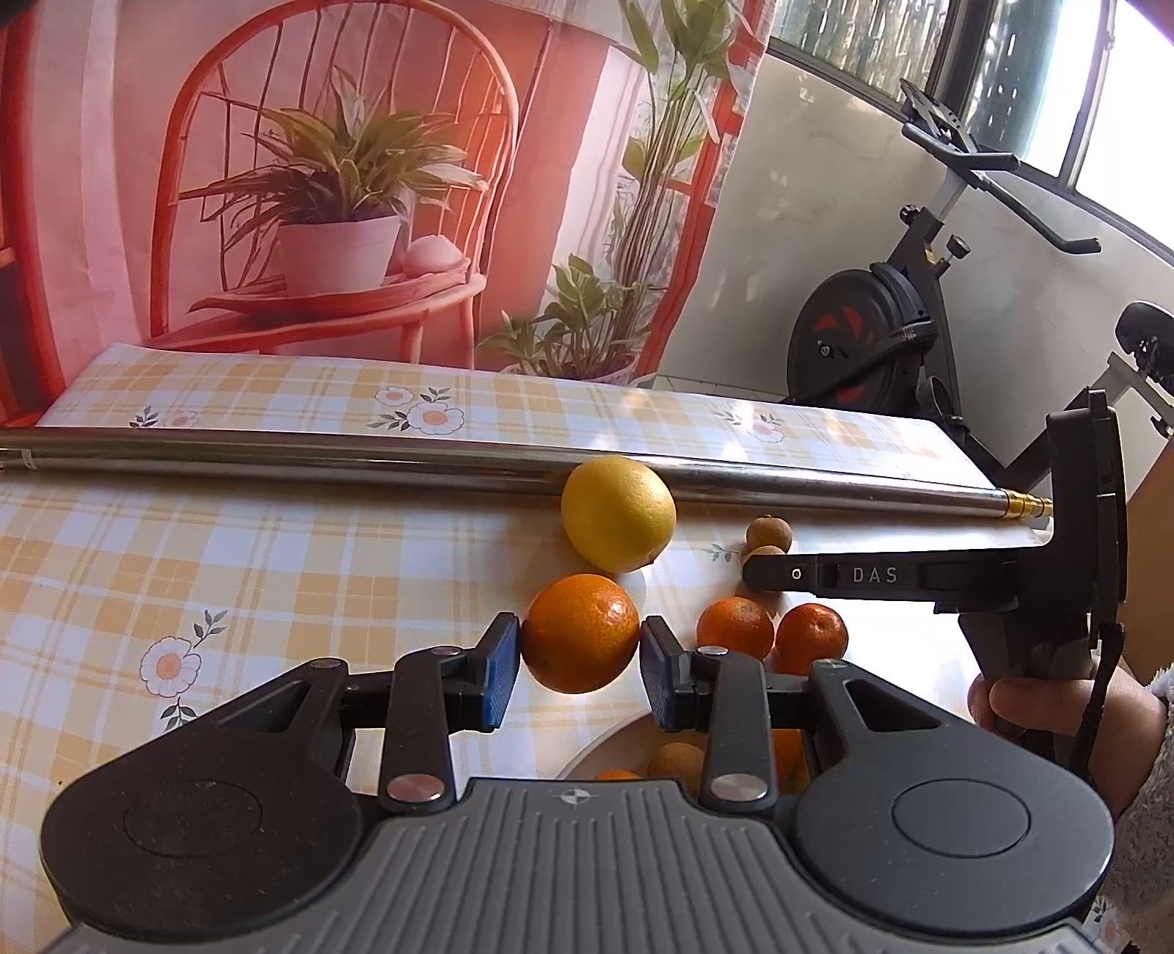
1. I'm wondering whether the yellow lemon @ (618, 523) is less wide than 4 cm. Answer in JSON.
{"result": false}
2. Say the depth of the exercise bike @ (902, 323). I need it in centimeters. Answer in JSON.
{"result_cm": 102.6}
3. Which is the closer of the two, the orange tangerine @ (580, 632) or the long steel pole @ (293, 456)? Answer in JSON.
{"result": "orange tangerine"}
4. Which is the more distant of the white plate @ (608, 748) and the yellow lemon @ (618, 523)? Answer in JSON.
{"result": "yellow lemon"}
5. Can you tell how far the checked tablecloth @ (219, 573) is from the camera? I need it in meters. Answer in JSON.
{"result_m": 0.226}
